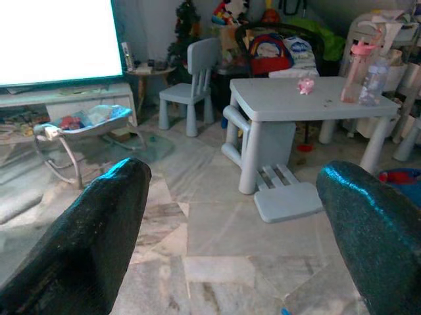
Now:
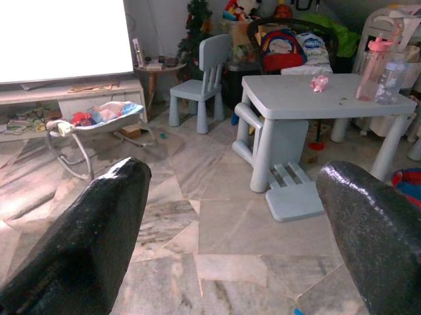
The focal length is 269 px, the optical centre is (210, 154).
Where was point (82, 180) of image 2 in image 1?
[70, 184]
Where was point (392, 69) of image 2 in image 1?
[374, 72]
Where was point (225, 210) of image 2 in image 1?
[214, 213]
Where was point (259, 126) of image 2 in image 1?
[247, 128]
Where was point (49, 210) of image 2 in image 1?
[35, 215]
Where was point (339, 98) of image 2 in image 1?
[325, 100]
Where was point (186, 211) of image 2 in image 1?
[175, 214]
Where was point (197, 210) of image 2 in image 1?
[186, 213]
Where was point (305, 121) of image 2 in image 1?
[292, 123]
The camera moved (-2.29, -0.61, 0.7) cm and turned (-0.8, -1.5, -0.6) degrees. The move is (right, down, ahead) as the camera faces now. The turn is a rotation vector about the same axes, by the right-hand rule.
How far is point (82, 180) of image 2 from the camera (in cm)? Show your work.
In image 1: (70, 184)
Lens distortion: small
Corrected for the turn = (70, 184) rotated by (0.8, 1.5, 0.6) degrees = (79, 178)
Shift in x = 79 − 82 = -3 px, too small to triangulate
Depth ≈ 141.8 cm
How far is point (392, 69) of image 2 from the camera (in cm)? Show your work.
In image 1: (374, 72)
Lens distortion: small
Corrected for the turn = (374, 72) rotated by (0.8, 1.5, 0.6) degrees = (385, 68)
Shift in x = 385 − 392 = -7 px, too small to triangulate
Depth ≈ 112.3 cm
